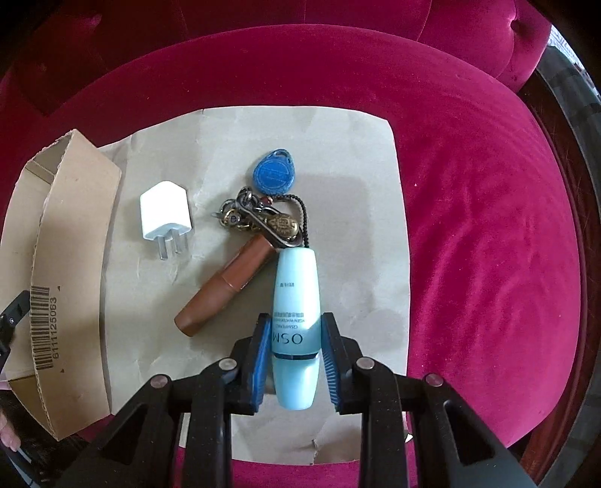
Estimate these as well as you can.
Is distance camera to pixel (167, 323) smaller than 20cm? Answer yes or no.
yes
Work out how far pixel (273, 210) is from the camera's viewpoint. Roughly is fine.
approx. 13cm
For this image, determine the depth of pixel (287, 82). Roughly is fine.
approx. 16cm
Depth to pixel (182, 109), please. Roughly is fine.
approx. 15cm
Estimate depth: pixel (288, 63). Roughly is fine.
approx. 16cm
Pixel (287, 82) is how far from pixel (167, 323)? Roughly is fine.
approx. 21cm
